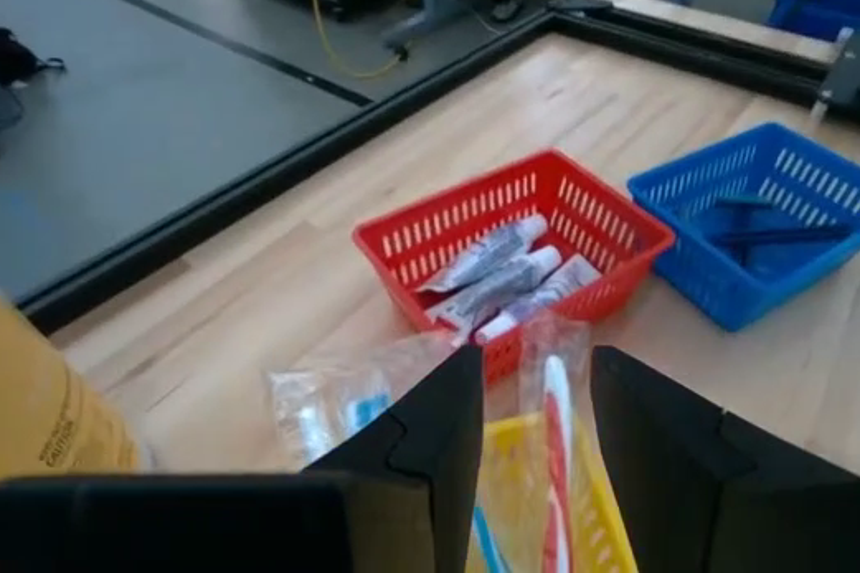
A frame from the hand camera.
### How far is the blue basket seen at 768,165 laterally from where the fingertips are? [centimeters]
I'd say 19.5 cm to the right.

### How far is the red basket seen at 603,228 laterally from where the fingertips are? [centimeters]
I'd say 5.9 cm to the right.

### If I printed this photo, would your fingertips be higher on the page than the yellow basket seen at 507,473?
Yes.

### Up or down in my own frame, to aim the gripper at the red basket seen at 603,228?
To aim directly at the red basket seen at 603,228, the end effector must shift, in its own frame, down.

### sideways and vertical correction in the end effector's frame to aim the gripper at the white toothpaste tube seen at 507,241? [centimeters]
To line the gripper up with the white toothpaste tube seen at 507,241 in its own frame, it should move 0.1 cm to the left and 3.8 cm down.

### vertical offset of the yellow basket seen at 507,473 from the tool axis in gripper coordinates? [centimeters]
For the arm to point straight at the yellow basket seen at 507,473, its up/down shift in the end effector's frame is 8.8 cm down.

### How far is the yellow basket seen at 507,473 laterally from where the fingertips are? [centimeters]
I'd say 0.4 cm to the left.

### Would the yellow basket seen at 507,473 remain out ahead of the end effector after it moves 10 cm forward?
no

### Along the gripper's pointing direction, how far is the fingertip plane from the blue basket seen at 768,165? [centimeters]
About 30.5 cm.

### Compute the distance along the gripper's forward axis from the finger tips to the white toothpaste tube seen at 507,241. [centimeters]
The white toothpaste tube seen at 507,241 is 23.4 cm ahead.

